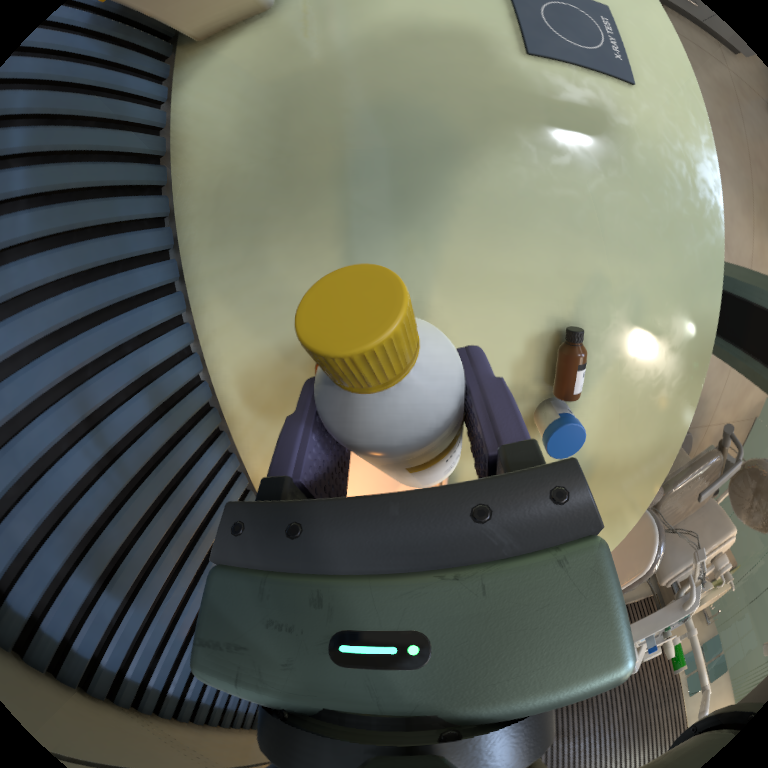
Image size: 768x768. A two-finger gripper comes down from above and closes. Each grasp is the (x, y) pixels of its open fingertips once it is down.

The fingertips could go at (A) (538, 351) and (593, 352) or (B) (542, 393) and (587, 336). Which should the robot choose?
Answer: A

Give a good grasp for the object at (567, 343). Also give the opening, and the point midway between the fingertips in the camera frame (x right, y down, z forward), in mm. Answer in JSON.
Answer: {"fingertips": [[534, 362], [595, 361]], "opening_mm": 75, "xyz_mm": [191, -23, 274]}

